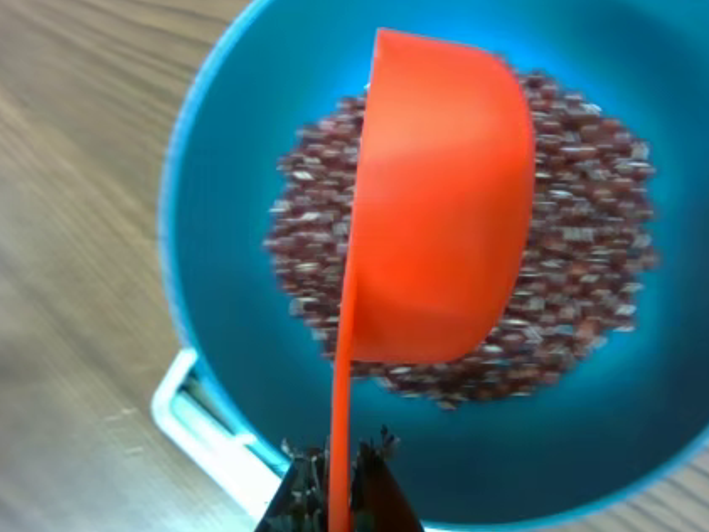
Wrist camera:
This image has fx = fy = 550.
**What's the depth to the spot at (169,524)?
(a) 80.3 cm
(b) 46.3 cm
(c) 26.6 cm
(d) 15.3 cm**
c

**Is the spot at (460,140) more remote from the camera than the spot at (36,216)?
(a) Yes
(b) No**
b

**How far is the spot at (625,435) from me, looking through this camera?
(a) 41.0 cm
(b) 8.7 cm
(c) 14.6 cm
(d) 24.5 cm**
c

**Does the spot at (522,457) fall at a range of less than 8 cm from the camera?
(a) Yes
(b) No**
b

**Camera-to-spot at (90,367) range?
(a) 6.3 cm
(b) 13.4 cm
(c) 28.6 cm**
c

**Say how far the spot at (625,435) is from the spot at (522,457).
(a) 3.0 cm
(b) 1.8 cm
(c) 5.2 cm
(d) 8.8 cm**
a

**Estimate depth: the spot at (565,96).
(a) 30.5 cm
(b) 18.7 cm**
b

